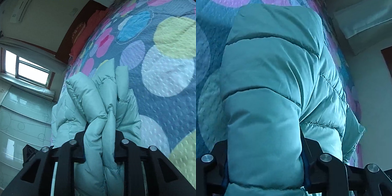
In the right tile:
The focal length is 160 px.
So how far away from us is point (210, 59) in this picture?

14.5cm

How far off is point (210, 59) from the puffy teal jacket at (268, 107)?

9.9cm

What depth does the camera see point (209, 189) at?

6.2cm

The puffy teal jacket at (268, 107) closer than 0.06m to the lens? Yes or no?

No

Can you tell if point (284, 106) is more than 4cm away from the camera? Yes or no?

Yes

